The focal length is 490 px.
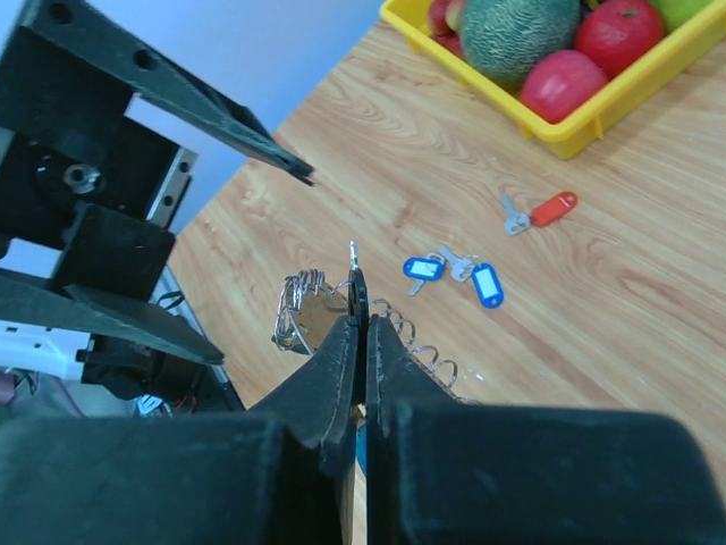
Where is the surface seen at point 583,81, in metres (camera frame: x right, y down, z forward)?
(0.201, -0.174, 0.439)

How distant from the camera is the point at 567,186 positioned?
0.478m

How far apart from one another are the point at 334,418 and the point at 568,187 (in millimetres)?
463

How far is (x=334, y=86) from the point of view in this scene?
746 mm

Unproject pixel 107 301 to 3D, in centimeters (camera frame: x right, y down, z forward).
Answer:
(-11.4, 1.3, 21.7)

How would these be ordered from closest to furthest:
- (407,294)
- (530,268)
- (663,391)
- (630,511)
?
(630,511), (663,391), (530,268), (407,294)

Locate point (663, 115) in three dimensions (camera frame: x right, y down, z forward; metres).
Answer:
(0.287, -0.151, 0.461)

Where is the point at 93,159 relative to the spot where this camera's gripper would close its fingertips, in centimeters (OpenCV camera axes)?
(-11.6, -6.8, 6.9)

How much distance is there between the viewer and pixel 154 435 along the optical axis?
0.033 metres

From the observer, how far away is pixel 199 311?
67.1 cm

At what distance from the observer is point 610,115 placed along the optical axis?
461 millimetres

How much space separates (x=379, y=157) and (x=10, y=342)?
17.54 inches

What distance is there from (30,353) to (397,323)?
1.147 feet

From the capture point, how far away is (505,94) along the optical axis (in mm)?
486

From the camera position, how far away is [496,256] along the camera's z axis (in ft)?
1.585

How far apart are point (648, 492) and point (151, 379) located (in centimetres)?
56.8

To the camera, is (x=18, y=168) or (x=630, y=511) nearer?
(x=630, y=511)

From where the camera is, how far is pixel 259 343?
23.20 inches

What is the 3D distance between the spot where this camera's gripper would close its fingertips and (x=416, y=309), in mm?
358

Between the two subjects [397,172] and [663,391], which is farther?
[397,172]

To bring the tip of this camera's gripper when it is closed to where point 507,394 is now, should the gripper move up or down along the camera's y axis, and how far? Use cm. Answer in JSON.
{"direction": "down", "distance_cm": 8.8}

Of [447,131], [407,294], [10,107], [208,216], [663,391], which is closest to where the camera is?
[10,107]

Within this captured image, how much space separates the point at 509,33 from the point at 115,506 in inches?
20.84

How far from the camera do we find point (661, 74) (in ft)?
1.486

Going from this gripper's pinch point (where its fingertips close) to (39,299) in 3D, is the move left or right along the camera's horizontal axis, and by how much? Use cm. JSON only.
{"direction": "left", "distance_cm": 12.8}

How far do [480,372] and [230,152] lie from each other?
55.9cm

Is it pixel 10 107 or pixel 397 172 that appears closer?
pixel 10 107
